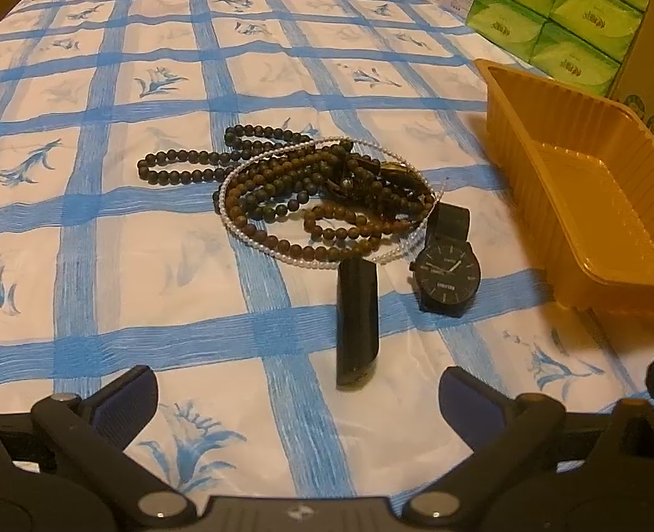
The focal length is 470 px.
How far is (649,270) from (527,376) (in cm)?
19.5

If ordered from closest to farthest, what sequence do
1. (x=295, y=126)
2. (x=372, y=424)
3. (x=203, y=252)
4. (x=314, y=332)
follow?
(x=372, y=424), (x=314, y=332), (x=203, y=252), (x=295, y=126)

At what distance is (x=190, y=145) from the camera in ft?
1.11

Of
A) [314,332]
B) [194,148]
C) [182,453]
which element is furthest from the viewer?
[194,148]

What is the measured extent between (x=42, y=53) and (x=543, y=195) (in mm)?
517

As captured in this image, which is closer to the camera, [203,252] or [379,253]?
[203,252]

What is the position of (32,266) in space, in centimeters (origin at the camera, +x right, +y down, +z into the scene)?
(-17.8, 0.1, 24.2)

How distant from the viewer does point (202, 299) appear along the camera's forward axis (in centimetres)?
25.1

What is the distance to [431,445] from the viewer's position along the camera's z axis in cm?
21.6

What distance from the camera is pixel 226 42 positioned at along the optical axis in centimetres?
46.8

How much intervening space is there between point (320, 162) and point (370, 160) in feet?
0.12

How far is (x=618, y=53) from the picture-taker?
484 millimetres

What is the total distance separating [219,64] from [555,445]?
45.1 cm

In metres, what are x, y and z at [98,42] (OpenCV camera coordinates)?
(-0.257, -0.254, 0.438)

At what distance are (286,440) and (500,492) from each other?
0.511 feet

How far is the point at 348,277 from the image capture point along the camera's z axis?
0.26 m

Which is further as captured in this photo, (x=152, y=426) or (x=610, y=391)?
(x=610, y=391)

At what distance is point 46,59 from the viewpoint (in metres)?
0.40

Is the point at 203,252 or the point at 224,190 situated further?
the point at 224,190

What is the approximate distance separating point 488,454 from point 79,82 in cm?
45.7

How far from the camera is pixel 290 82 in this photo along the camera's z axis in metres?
0.42

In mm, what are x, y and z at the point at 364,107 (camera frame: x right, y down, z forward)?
(36, -147, 414)

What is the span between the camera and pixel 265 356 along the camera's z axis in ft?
0.77
